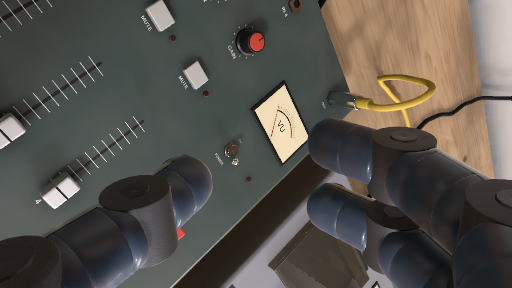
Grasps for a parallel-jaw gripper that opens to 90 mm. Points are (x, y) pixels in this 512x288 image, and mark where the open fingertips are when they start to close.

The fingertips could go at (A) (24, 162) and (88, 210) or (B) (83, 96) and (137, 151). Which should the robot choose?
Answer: A

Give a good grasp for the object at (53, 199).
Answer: [[38, 166], [77, 207]]

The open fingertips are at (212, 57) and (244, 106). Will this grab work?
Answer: No

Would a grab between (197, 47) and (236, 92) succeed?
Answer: No

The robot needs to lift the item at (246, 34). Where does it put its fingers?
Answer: [[246, 69], [247, 11]]

